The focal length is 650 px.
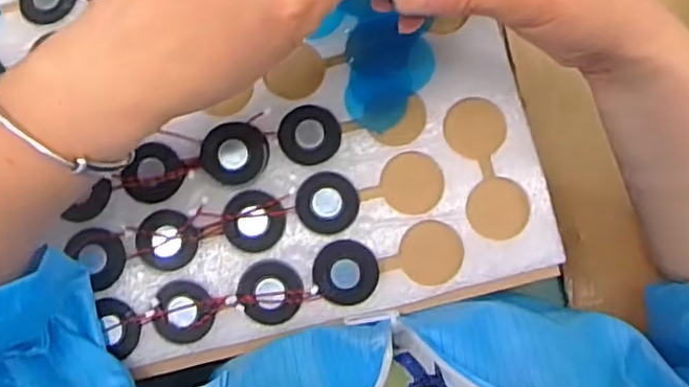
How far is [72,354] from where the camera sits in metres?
0.34

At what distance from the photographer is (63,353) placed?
0.34m

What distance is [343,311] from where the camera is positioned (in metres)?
0.35

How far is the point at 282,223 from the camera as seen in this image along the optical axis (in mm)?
356

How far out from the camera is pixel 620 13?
10.90 inches

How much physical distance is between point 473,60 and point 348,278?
14.1 cm

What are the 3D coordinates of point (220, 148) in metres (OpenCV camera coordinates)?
(-0.067, -0.025, 0.356)

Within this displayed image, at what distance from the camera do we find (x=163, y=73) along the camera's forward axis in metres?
0.24

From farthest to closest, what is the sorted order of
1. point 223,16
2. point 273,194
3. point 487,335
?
point 273,194, point 487,335, point 223,16

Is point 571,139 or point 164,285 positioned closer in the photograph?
point 164,285

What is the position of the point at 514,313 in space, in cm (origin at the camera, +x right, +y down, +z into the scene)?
(8.8, 6.2, 33.8)

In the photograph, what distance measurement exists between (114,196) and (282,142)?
0.321 feet

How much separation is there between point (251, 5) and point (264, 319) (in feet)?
0.59

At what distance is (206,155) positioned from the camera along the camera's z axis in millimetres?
356

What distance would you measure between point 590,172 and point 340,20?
21.2 cm

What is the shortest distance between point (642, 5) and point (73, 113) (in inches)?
9.35

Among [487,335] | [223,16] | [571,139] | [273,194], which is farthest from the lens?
[571,139]

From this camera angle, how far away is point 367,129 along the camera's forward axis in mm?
363

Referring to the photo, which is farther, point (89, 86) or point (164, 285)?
point (164, 285)

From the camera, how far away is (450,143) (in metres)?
0.36

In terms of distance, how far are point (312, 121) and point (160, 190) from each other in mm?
93

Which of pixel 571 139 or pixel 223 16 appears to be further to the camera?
pixel 571 139

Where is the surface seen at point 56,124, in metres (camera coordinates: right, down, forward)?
(-0.108, -0.026, 0.247)
